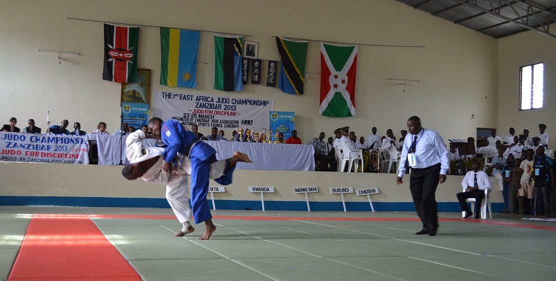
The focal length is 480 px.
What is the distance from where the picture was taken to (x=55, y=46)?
14344 mm

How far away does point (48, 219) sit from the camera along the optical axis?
6840mm

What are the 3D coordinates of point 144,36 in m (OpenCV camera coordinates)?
(-4.19, -3.27, 15.14)

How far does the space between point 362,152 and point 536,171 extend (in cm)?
412

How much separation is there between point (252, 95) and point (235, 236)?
10869 mm

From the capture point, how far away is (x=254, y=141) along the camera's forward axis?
12.2 meters

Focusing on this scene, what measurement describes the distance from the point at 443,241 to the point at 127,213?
5.53 metres

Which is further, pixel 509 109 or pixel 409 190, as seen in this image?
pixel 509 109

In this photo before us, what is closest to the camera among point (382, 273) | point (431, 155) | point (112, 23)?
point (382, 273)

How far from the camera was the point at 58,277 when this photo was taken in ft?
9.75

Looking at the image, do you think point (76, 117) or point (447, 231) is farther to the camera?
point (76, 117)

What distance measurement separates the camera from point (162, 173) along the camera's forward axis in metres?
5.12

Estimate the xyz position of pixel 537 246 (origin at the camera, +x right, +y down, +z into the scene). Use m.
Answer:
(2.90, 1.18, 5.37)

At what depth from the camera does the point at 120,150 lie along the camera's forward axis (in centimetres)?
1065

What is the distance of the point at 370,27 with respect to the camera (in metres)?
17.4

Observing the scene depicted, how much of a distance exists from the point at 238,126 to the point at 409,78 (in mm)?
6730

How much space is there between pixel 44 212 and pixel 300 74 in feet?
33.3

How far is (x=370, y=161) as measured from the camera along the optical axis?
527 inches

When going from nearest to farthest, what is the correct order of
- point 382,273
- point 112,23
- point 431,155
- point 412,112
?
point 382,273 < point 431,155 < point 112,23 < point 412,112

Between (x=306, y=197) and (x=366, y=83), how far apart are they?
7264 mm

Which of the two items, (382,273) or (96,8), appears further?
(96,8)

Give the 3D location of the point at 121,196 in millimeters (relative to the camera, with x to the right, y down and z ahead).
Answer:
(-3389, 1222, 10445)

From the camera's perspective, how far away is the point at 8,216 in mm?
7078
